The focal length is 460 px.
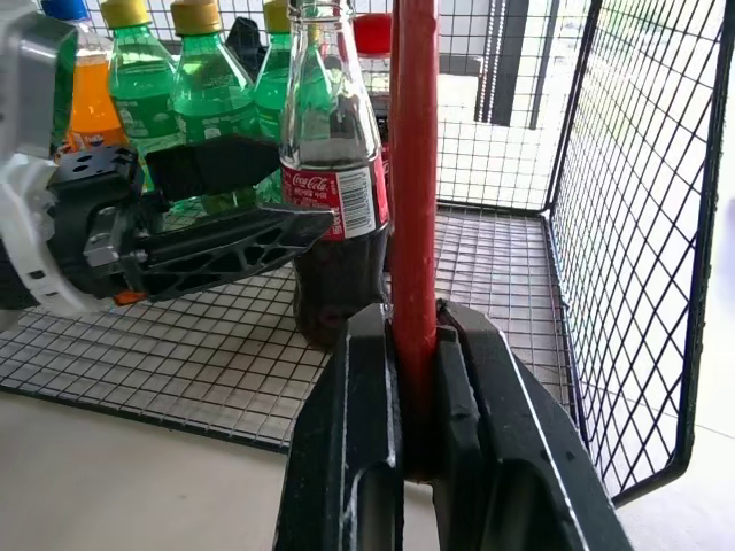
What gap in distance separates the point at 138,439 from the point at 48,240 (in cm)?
10.8

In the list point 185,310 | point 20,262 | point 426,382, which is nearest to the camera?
point 426,382

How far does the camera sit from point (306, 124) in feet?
0.70

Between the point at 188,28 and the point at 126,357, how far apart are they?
0.690 feet

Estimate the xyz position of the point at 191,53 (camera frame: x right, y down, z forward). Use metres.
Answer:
(-0.114, -0.147, 0.301)

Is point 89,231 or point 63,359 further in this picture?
point 63,359

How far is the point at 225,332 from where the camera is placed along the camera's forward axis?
0.28 m

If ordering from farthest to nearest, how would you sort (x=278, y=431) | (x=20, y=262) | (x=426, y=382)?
(x=278, y=431) > (x=20, y=262) > (x=426, y=382)

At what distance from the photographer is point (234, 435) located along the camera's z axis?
220 millimetres

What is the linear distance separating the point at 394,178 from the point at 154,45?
0.34 m

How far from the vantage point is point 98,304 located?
0.614ft

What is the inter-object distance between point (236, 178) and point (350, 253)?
78 mm

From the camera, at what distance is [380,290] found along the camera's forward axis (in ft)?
0.84

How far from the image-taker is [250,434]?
0.720 ft

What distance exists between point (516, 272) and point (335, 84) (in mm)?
186

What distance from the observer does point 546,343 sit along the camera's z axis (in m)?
0.26

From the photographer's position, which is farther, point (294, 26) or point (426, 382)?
point (294, 26)

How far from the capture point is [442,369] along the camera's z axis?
68 millimetres

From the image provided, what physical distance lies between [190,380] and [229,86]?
0.20 m

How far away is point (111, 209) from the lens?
0.577 ft

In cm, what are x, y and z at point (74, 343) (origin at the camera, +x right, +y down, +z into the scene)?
(-17.4, 4.3, 27.2)

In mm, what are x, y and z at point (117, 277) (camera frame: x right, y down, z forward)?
(-96, 2, 178)

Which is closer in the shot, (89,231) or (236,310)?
(89,231)
